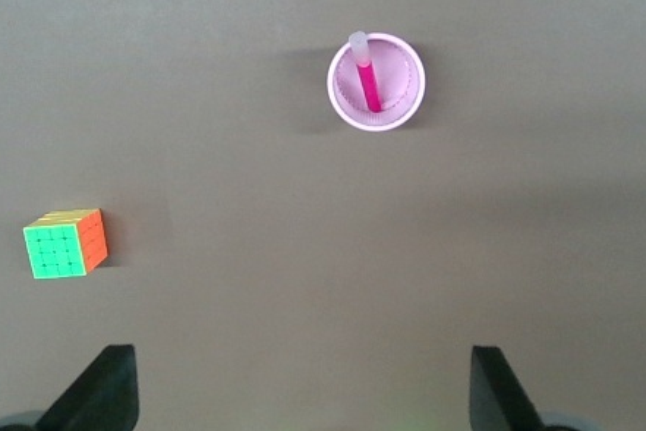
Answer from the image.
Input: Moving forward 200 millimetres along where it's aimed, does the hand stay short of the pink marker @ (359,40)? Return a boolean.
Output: True
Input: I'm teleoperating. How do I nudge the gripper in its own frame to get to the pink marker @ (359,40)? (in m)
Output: In the end effector's own frame, reaching the pink marker @ (359,40) takes a move of 0.027 metres right, 0.145 metres up and 0.353 metres forward.
